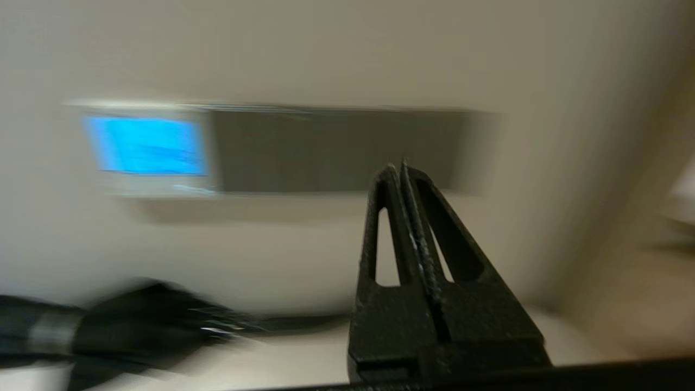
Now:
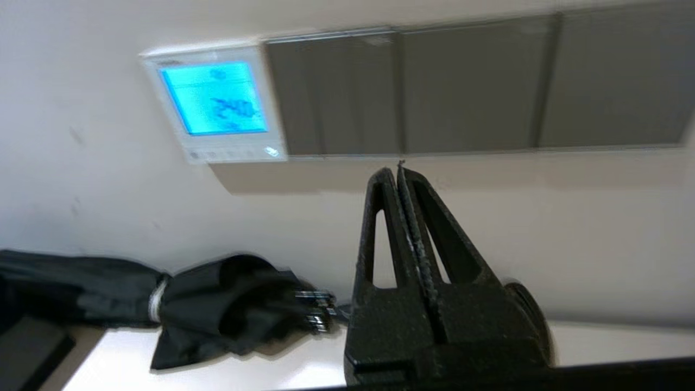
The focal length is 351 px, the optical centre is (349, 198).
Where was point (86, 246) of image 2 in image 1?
out of view
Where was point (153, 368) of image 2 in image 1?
out of view
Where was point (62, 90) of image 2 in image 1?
out of view
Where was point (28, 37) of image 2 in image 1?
out of view
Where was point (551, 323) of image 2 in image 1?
hidden
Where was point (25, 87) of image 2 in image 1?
out of view
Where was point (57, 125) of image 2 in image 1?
out of view
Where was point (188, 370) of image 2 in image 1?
out of view
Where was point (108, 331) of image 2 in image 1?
out of view
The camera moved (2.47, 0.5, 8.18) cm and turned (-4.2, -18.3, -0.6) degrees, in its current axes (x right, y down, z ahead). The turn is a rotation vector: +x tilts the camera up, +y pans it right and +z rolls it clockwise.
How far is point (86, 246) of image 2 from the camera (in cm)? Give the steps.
In image 1: out of view, so can't triangulate
Depth by eye ≈ 40.3 cm
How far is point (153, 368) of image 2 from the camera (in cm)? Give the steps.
In image 1: out of view, so can't triangulate
Depth by eye ≈ 32.7 cm
